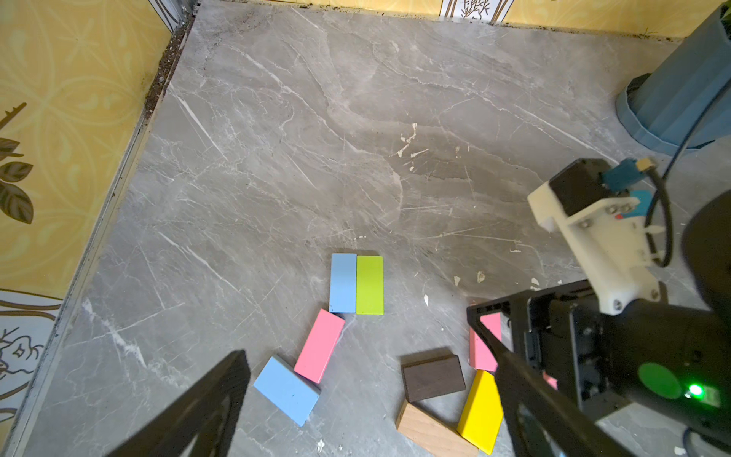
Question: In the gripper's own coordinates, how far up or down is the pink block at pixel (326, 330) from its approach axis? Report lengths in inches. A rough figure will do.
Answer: 5 inches down.

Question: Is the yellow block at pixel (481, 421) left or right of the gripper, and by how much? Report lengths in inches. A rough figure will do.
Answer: 4 inches to the right.

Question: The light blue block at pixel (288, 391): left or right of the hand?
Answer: Left.

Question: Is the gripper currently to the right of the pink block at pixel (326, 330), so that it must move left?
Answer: Yes.

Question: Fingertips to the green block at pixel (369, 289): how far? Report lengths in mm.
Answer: 188 millimeters.

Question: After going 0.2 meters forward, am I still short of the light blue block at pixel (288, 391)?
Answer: No.

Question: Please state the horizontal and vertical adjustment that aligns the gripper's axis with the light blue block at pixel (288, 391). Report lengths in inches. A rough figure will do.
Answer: 3 inches to the left / 6 inches down.

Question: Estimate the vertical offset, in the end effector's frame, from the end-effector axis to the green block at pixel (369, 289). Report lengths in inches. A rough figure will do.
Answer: 4 inches down.

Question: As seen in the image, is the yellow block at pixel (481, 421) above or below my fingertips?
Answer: Below.

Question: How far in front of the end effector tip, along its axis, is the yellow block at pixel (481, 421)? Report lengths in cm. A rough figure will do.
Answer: 8 centimeters.

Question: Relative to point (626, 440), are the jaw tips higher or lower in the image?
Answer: Higher.

